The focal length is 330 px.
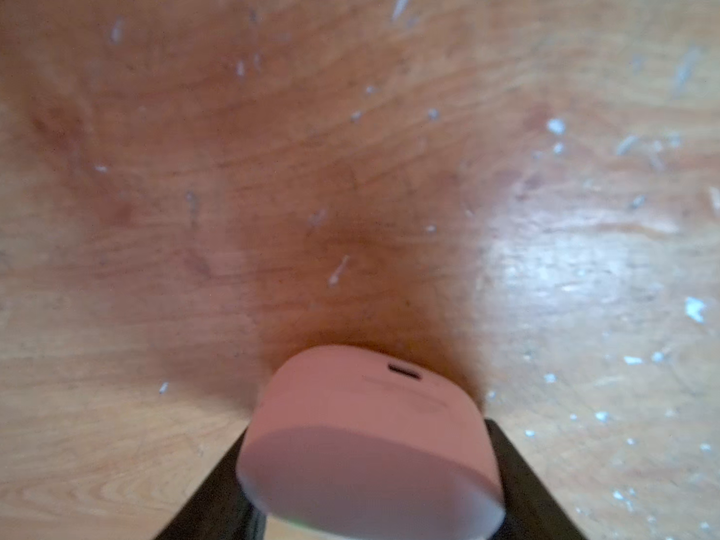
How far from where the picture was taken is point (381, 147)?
0.063m

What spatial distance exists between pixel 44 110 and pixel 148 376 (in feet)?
0.222

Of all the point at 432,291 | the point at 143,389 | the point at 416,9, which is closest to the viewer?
the point at 416,9

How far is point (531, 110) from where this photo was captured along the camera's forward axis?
0.190ft

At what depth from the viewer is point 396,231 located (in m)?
0.072

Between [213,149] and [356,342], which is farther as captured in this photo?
[356,342]

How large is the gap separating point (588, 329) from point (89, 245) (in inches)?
4.78

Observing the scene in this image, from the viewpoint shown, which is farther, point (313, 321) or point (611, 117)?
point (313, 321)

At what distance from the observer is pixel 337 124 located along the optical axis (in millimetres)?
62

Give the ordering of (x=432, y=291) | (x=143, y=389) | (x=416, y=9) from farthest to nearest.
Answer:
(x=143, y=389), (x=432, y=291), (x=416, y=9)

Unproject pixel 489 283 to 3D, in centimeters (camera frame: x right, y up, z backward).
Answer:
(3.0, -0.3, -7.6)

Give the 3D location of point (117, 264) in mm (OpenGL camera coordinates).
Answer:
(-58, 1, -82)

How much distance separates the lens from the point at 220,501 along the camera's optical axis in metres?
0.072

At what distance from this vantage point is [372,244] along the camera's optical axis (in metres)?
0.074

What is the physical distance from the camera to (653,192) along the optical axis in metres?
0.063

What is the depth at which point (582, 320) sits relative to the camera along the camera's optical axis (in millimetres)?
80

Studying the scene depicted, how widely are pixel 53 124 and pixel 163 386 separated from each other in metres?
0.069

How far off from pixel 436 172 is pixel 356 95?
0.021 meters

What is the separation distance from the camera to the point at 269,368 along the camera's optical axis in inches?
3.74

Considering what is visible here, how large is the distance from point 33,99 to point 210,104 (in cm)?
3.5

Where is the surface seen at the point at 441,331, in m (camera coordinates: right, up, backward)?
(0.021, -0.015, -0.084)

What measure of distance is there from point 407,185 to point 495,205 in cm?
1.9

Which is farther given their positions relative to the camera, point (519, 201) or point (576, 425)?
point (576, 425)
